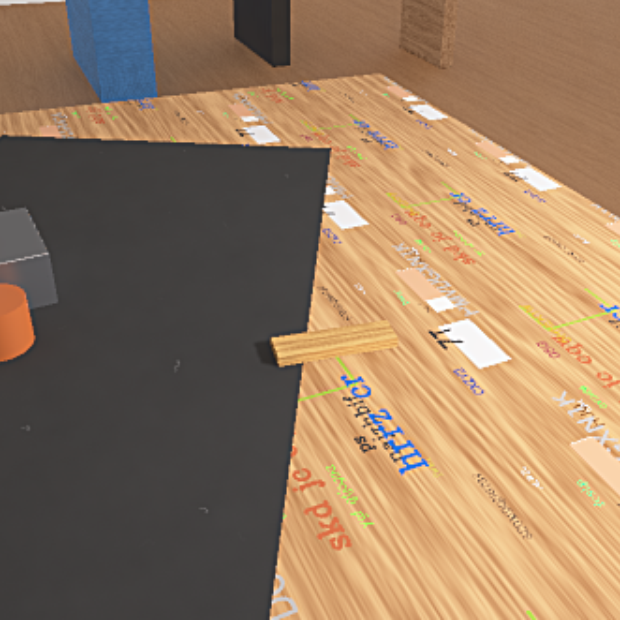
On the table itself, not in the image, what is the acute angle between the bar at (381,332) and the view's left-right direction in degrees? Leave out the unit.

15

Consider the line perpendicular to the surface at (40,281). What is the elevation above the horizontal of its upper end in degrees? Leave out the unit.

0

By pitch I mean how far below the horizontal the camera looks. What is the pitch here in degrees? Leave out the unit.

33

